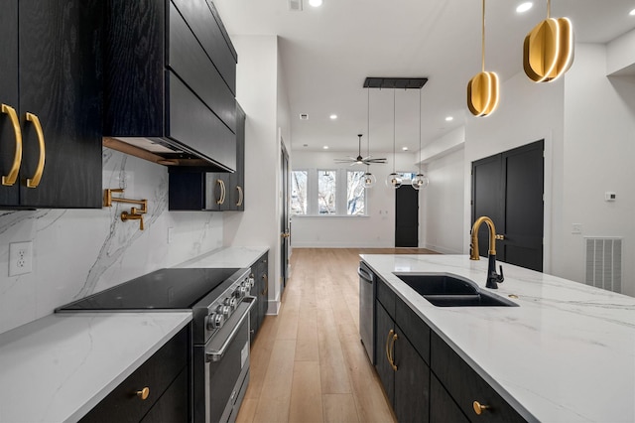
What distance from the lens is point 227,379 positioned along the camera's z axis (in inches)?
62.1

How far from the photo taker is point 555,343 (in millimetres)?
900

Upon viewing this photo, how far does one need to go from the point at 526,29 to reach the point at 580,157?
64.8 inches

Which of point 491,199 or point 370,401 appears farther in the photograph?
point 491,199

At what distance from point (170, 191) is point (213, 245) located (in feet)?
3.53

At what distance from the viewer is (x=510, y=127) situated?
14.6 feet

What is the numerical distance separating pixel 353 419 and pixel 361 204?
323 inches

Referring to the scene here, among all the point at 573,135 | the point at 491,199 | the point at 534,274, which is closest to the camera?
the point at 534,274

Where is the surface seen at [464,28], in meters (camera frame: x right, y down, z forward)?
(1.66, -2.06, 3.28)

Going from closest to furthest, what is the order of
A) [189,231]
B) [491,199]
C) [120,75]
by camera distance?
1. [120,75]
2. [189,231]
3. [491,199]

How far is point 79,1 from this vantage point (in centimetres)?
95

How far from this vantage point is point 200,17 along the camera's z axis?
1453 millimetres

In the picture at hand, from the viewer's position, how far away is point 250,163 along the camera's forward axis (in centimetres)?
351

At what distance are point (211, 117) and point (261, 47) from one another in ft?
7.71

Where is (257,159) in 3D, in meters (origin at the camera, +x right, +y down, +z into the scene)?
(-0.72, -0.63, 3.51)

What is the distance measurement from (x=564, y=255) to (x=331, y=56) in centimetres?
385

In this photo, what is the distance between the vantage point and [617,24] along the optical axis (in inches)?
125

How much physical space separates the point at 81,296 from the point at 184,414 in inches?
29.3

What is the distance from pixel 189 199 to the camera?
7.44ft

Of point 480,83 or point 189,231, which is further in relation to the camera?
point 189,231

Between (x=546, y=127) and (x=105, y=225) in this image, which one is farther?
(x=546, y=127)

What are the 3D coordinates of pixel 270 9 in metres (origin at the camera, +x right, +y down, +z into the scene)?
(-0.48, -2.08, 2.99)

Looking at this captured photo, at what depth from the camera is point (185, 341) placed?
3.99 feet
